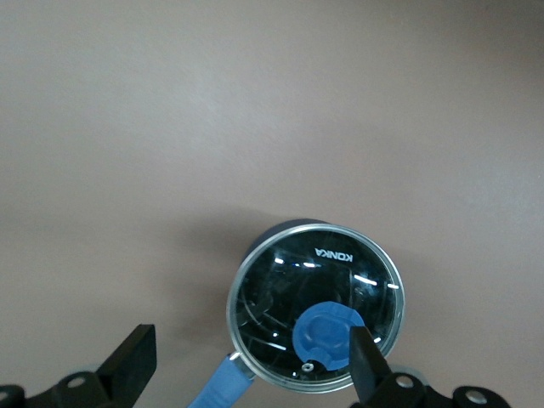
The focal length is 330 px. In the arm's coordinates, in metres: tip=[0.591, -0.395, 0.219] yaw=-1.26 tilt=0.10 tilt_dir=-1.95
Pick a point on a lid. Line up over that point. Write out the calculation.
Lid: at (314, 280)
Going straight down, the gripper lands at: (252, 254)
Gap right in the picture ≈ 0.060 m
Gap up in the picture ≈ -0.032 m
Picture right, in the arm's axes = (cos(yaw), sin(yaw)) = (cos(-1.26), sin(-1.26)) = (0.306, -0.952)
Picture up, in the arm's axes = (-sin(yaw), cos(yaw)) = (0.952, 0.306)
Move = gap right · picture right + gap up · picture up = 0.060 · (0.306, -0.952) + (-0.032) · (0.952, 0.306) = (-0.012, -0.067) m
Goal = tip + move = (0.591, -0.395) + (-0.012, -0.067) = (0.579, -0.462) m
Length of the move = √((-0.012)² + (-0.067)²) = 0.068 m
Lined up to begin with (within 0.02 m)? 0.068 ≥ 0.02, so no
